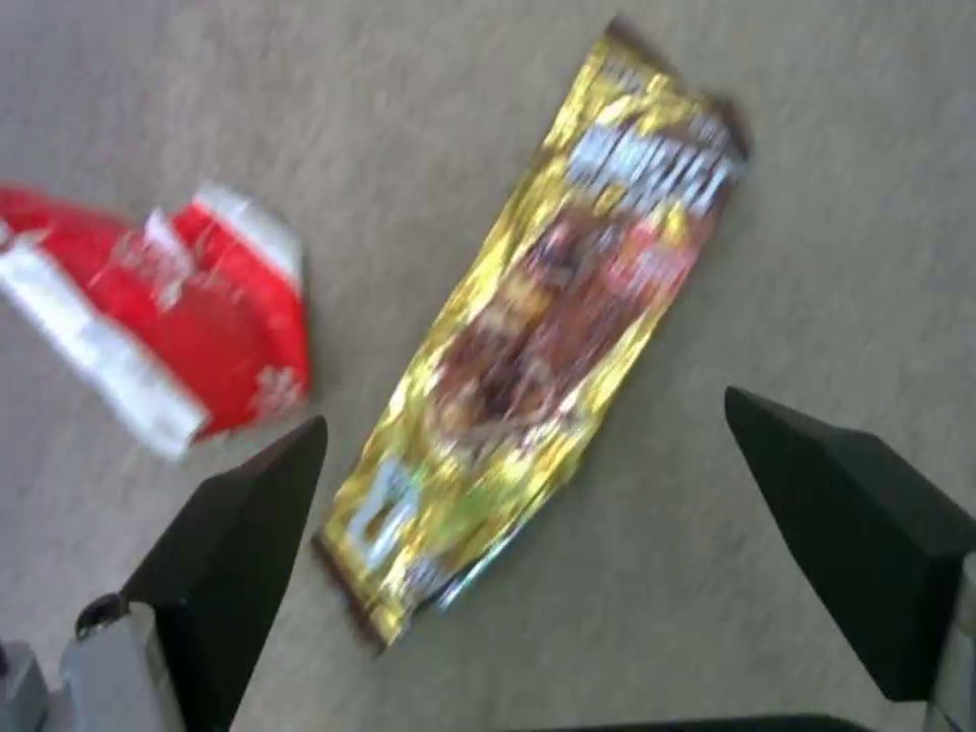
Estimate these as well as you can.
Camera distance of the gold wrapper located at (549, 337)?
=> Its depth is about 7.2 in.
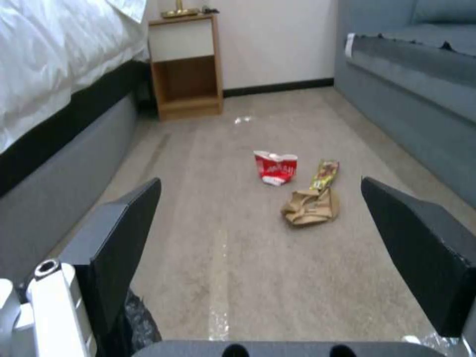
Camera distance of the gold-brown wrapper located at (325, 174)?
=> Its depth is about 34.4 in.
